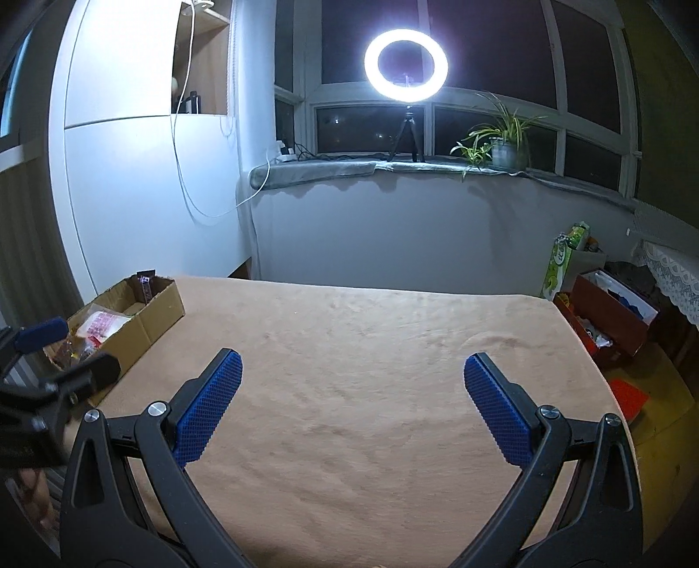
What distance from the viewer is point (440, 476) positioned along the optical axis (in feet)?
0.586

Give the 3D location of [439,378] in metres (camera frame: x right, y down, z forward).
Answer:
(0.105, 0.120, 0.289)

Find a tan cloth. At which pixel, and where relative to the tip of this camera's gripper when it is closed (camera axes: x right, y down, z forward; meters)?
[350, 372], offset (-0.001, 0.077, 0.178)

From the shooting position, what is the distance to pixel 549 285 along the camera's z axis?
793 millimetres

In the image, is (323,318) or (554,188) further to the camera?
(554,188)

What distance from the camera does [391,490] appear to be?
0.171 meters

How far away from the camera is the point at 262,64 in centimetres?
80.5

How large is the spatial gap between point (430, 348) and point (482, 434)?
0.472 feet

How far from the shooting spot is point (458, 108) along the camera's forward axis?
4.079 ft

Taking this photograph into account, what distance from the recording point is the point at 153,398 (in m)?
0.242

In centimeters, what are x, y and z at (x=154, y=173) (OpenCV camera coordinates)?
(-45.5, -23.9, 47.0)

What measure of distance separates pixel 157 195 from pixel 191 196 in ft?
0.422

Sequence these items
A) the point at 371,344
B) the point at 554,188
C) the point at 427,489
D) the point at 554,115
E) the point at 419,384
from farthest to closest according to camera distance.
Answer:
the point at 554,115, the point at 554,188, the point at 371,344, the point at 419,384, the point at 427,489

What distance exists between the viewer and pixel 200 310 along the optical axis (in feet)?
1.381

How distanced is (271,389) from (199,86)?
1.011m

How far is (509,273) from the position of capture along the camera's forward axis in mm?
843

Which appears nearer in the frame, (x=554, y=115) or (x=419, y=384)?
(x=419, y=384)

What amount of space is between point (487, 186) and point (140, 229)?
956mm
